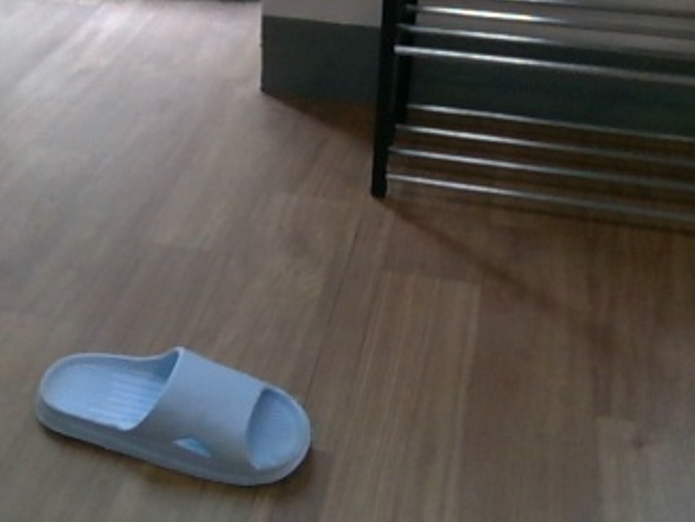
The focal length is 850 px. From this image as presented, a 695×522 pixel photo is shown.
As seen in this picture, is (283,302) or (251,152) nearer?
(283,302)

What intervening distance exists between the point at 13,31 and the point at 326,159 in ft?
2.15

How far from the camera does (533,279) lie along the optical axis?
3.022 feet

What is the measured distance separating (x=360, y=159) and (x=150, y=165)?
26.9 centimetres

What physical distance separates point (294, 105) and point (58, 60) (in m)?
0.40

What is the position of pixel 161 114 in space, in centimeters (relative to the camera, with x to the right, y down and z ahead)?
(-26.2, -20.6, 117.1)

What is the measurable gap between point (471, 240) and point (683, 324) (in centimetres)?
23.0

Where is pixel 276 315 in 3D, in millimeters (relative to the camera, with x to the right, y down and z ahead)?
(-72, 53, 857)

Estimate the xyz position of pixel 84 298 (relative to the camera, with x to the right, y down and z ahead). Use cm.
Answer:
(-27.0, 3.8, 86.0)

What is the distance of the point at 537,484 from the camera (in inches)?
28.31

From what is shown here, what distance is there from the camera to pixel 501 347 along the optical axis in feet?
2.74

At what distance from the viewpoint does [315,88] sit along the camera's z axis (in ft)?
3.94

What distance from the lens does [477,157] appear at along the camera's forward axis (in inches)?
44.45

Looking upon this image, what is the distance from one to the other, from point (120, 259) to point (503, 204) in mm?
452

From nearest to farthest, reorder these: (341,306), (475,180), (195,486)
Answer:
1. (195,486)
2. (341,306)
3. (475,180)

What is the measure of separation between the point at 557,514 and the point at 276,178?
0.53 m

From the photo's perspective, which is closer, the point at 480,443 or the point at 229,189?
the point at 480,443

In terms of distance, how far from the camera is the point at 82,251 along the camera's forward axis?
919mm

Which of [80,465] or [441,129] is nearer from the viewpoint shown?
[80,465]

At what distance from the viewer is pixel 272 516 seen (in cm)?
68.8

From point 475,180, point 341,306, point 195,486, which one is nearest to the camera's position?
point 195,486

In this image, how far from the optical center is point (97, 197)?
1.00m

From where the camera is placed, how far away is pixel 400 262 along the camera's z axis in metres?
0.93
